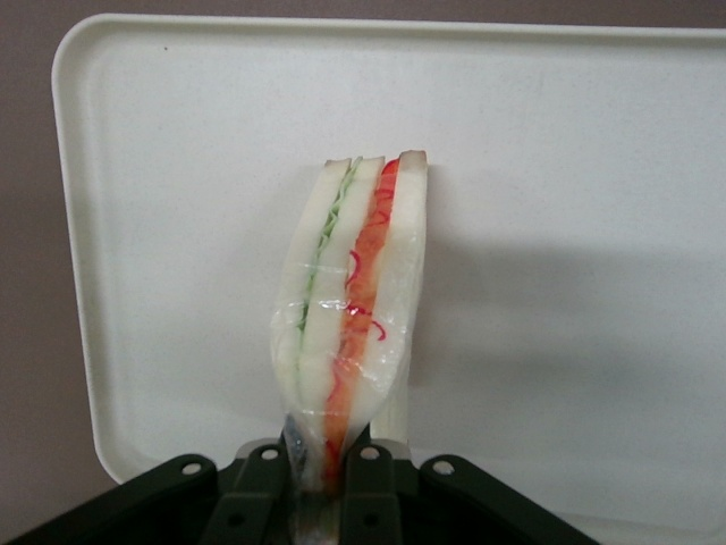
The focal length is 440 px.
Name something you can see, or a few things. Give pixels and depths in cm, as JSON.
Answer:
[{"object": "sandwich", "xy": [353, 308], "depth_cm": 14.7}, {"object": "cream tray", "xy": [567, 170], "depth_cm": 20.5}]

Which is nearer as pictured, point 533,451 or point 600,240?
point 600,240

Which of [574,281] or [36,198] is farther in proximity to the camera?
[36,198]

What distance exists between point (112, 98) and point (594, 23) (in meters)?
0.231

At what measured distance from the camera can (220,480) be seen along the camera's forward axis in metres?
0.113

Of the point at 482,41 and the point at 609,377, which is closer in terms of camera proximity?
the point at 482,41

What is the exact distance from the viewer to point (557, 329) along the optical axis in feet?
0.735

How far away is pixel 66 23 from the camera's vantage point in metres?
0.217

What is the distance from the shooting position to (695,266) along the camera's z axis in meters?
0.209

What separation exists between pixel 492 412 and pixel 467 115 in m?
0.155

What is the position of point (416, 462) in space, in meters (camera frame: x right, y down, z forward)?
(0.029, 0.106, 0.253)

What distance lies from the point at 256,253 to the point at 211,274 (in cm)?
2.9

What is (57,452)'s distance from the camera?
0.285 m

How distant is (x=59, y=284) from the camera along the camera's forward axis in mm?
254

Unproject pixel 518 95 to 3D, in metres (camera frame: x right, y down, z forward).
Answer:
(0.070, -0.083, 0.200)

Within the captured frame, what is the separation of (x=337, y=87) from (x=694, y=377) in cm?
22.9

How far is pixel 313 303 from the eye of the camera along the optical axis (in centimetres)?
14.9

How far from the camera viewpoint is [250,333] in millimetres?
246
